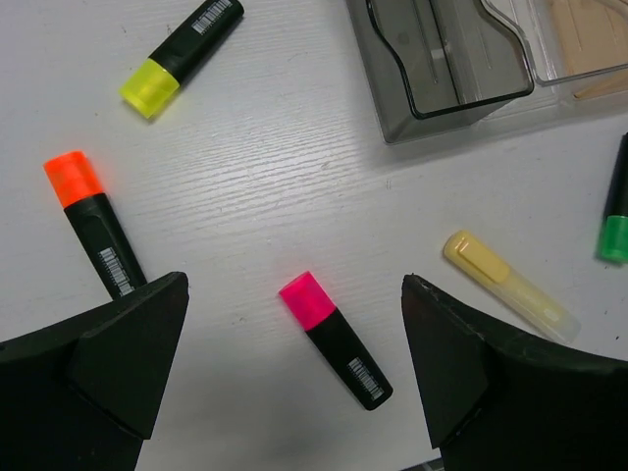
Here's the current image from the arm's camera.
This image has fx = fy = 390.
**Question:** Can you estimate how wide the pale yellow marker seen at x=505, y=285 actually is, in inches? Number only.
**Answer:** 0.9

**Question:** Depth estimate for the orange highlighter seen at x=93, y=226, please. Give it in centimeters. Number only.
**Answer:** 24.6

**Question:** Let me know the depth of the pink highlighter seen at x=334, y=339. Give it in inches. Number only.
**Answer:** 10.2

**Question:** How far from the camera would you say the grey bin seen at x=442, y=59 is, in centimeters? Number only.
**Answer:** 29.3

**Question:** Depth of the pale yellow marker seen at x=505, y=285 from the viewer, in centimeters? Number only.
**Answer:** 27.8

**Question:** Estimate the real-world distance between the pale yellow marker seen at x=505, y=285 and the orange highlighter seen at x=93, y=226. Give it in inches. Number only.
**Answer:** 11.3

